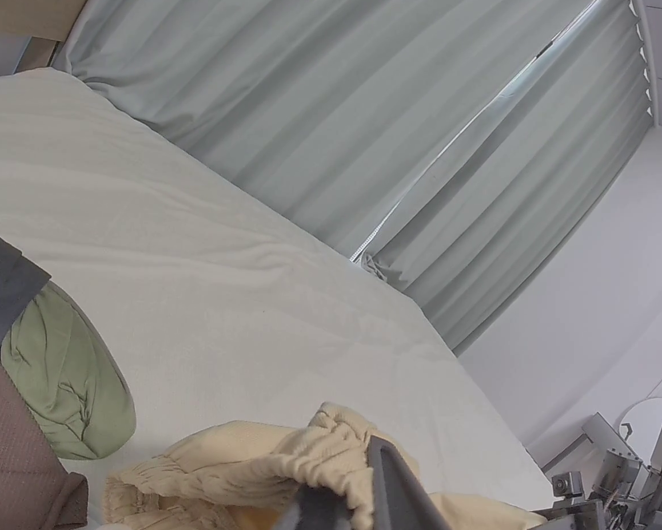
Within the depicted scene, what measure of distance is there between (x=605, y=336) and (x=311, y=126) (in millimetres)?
2295

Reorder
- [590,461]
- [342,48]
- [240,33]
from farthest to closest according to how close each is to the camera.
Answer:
[590,461] → [342,48] → [240,33]

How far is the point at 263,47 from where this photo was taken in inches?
33.61

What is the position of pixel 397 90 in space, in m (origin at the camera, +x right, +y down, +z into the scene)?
(0.247, -0.688, 1.056)

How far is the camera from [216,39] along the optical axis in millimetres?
813

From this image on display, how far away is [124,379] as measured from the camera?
8.95 inches

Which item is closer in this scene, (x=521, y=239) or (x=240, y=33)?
(x=240, y=33)

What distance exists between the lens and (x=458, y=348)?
2152 millimetres

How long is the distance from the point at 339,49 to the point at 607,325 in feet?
7.67

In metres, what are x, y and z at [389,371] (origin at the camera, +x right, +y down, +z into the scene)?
(0.138, 0.253, 0.669)

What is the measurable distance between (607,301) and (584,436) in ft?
3.44

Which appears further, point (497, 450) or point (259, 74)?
point (259, 74)

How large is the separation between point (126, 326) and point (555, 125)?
1.96 metres

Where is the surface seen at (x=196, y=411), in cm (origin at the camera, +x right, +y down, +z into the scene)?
(-14.0, 14.6, 26.8)

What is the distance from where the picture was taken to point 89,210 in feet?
1.22

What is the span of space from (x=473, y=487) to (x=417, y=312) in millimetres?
1137

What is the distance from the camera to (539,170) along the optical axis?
1.46 meters

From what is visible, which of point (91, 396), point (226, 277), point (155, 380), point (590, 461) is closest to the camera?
point (91, 396)

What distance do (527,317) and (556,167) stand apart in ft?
3.59

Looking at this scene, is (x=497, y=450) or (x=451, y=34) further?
(x=451, y=34)

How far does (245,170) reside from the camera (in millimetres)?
1092

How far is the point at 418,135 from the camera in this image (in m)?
1.19

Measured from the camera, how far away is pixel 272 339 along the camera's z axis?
1.526 ft
